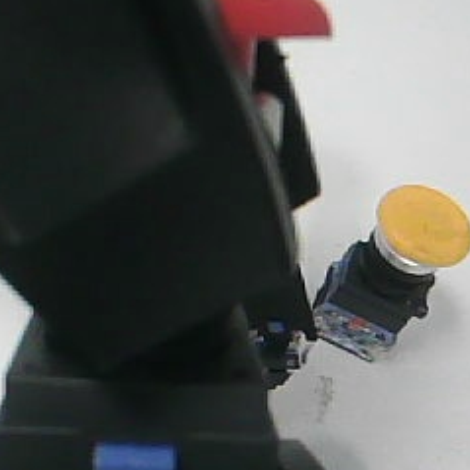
breadth of the yellow button located at (425, 229) (cm) = 3.8
depth at the yellow button located at (425, 229) (cm) = 38.5
